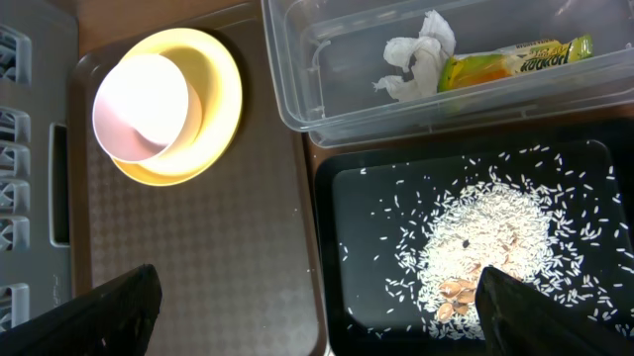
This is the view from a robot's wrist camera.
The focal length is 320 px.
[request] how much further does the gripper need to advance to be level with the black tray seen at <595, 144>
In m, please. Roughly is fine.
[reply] 0.19m
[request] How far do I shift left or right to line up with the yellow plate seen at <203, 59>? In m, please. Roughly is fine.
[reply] Left 0.13m
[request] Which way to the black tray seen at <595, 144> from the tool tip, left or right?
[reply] Right
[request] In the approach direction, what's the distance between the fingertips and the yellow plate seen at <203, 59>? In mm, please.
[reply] 324mm
